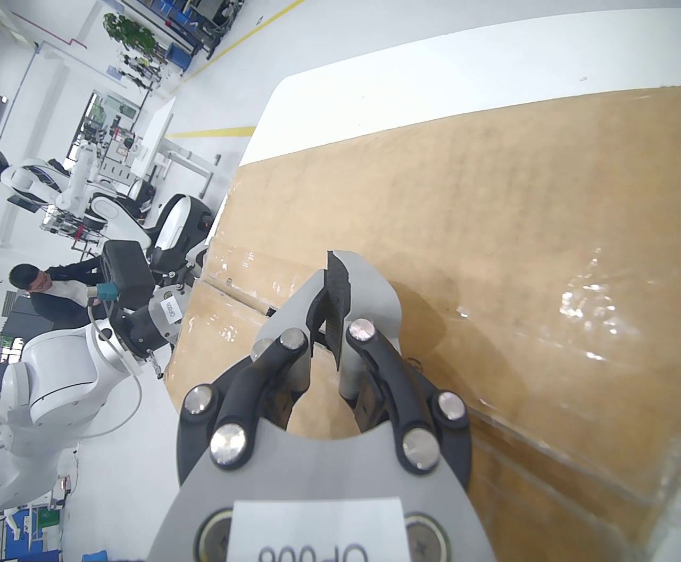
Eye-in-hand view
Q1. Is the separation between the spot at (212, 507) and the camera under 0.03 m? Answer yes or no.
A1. No.

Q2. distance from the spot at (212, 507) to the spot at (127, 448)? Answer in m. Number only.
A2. 3.181

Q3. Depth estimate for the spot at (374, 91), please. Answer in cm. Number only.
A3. 39.7

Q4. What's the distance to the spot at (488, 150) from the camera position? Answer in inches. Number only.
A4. 3.7

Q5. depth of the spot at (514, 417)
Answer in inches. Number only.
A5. 2.8

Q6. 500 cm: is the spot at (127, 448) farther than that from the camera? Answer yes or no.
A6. No.

